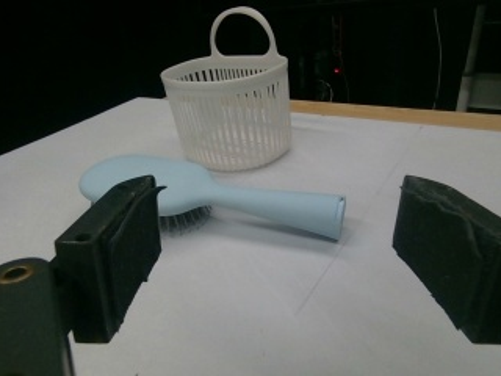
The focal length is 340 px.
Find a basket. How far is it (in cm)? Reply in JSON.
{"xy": [226, 90], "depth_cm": 28.8}
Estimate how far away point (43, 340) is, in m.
0.048
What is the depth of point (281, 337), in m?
0.179
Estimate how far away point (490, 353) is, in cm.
15.7
